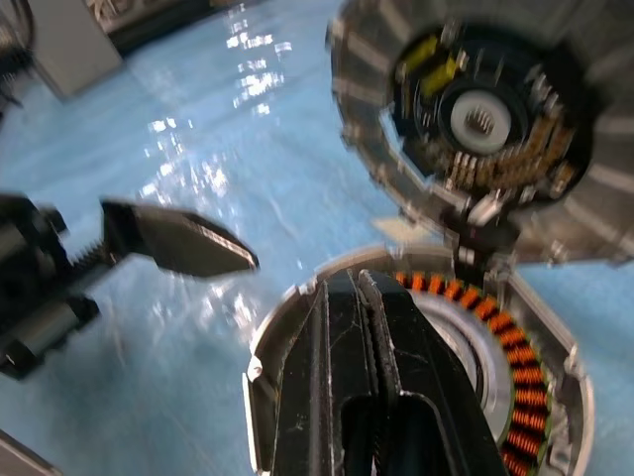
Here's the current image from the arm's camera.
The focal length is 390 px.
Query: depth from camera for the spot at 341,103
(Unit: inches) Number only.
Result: 5
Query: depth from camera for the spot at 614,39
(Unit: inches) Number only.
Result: 3
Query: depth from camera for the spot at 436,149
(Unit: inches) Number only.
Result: 4
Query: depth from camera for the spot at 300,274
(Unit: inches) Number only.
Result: 8
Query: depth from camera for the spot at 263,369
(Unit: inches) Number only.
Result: 5
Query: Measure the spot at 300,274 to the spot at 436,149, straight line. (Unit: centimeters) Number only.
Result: 10
